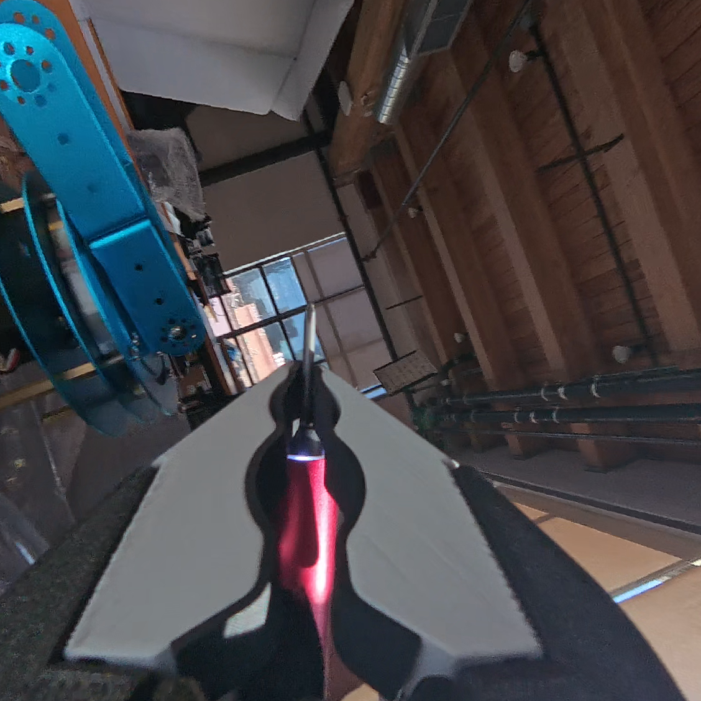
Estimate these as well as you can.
How much distance separates the camera from the spot at (132, 361)?
approximately 0.189 metres
Is the red pen-shaped screwdriver near (308, 521) farther from the camera than the spot at (255, 531), or is it the other way around?
the red pen-shaped screwdriver near (308, 521)
Which is farther from the spot the photo was taken from, the spot at (48, 56) or the spot at (679, 519)?
the spot at (679, 519)
